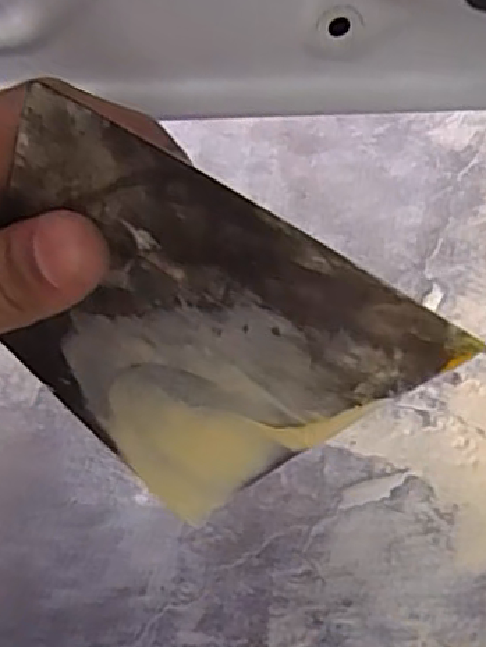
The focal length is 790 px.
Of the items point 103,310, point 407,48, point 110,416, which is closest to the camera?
point 103,310

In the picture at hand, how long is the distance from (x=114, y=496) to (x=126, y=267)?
1.643ft

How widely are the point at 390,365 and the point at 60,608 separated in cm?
51.4

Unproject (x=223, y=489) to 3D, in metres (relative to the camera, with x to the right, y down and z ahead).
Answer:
(-0.006, 0.050, 0.239)

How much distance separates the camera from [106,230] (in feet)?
0.595

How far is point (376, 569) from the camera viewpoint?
611 mm

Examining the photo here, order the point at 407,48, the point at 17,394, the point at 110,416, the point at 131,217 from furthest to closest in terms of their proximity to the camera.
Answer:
the point at 17,394 → the point at 407,48 → the point at 110,416 → the point at 131,217

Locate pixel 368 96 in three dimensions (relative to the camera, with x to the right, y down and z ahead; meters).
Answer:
(0.053, -0.095, 0.331)

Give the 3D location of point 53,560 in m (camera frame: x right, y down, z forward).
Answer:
(-0.151, 0.188, 0.629)

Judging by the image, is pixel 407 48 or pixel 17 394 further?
pixel 17 394

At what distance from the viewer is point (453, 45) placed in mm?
304

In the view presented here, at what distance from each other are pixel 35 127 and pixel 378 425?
561mm

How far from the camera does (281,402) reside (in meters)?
0.195

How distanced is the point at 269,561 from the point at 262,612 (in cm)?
4.0

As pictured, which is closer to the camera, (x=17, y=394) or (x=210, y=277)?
(x=210, y=277)

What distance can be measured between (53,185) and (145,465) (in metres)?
0.106

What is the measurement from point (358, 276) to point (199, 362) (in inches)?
2.54

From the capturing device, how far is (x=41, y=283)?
18.6cm

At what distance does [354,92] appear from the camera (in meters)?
0.328

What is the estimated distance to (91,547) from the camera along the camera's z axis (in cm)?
63.5

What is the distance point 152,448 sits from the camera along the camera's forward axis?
0.244 meters

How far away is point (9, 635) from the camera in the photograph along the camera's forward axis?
0.592 m

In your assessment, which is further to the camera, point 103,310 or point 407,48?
point 407,48
